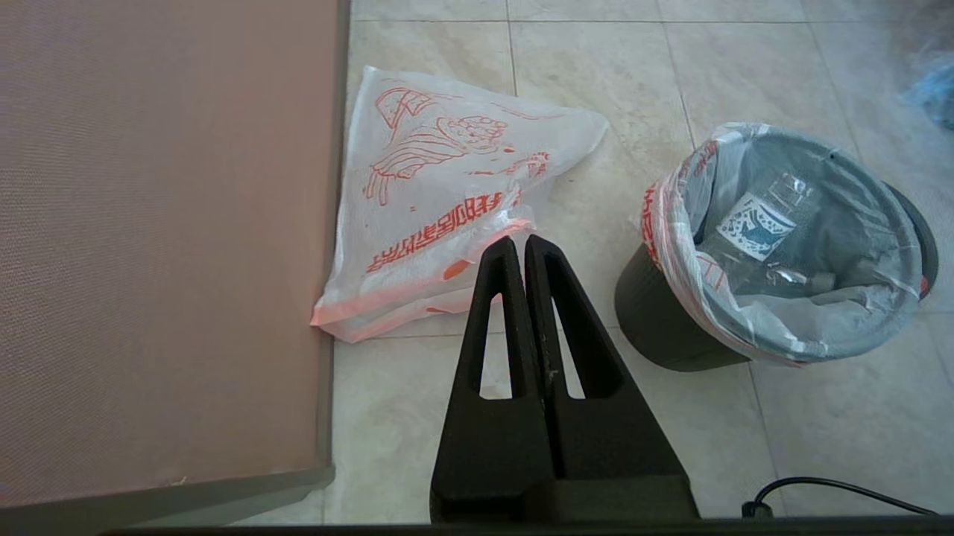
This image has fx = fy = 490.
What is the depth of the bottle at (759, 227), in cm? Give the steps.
Physical size ~ 6.3 cm
Opposite edges: (734, 205), (778, 245)
Apparent size = sqrt((778 - 734)**2 + (245 - 205)**2) = 59 px
Distance = focal length * physical size / apparent size = 490 * 6.3 / 59 = 52.3 cm
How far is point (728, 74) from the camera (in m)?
0.950
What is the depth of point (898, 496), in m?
0.673
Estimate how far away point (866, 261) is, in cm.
51.6
